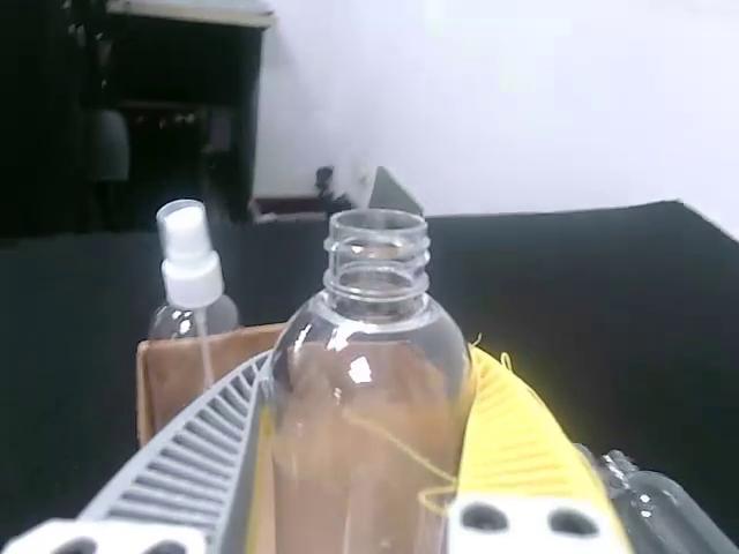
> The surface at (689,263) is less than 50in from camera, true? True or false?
True.
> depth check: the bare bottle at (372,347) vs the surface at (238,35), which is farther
The surface at (238,35).
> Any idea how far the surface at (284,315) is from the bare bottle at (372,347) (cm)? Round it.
About 31cm.
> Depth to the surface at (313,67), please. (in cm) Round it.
About 174cm.
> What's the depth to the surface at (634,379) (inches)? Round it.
About 17in.
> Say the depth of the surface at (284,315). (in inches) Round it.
About 16in.
